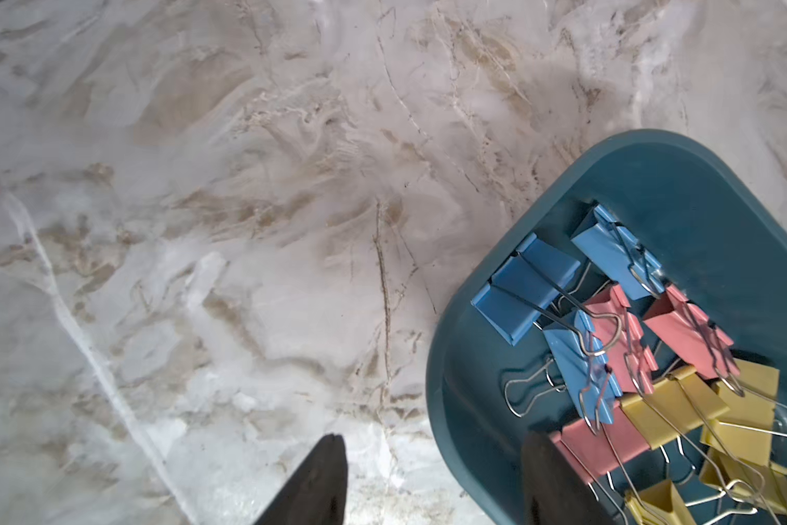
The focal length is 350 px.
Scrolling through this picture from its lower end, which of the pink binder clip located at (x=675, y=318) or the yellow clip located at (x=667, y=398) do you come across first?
the yellow clip
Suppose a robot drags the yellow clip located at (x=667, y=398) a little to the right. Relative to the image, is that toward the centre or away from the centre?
away from the centre
